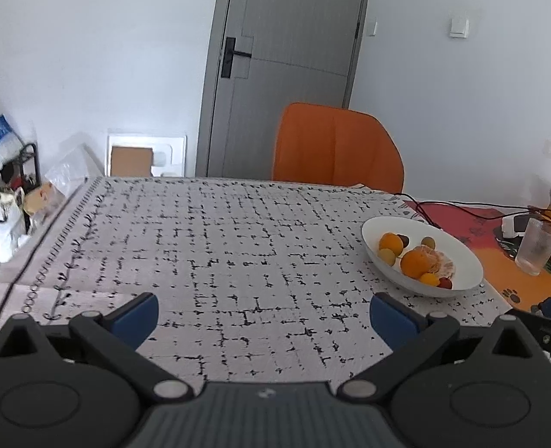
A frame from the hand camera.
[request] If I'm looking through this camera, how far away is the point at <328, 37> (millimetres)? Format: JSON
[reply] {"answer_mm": 1688}
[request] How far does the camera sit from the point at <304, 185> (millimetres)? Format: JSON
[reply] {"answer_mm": 714}
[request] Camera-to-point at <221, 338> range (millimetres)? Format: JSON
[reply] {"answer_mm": 294}
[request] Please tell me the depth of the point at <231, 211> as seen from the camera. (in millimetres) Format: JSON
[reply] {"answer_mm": 534}
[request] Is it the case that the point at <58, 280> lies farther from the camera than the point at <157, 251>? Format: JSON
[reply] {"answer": false}
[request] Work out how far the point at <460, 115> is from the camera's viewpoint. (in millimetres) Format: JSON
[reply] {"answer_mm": 1069}
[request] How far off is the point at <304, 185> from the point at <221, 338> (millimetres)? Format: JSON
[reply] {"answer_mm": 478}
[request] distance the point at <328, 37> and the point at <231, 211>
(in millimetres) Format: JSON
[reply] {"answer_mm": 1640}
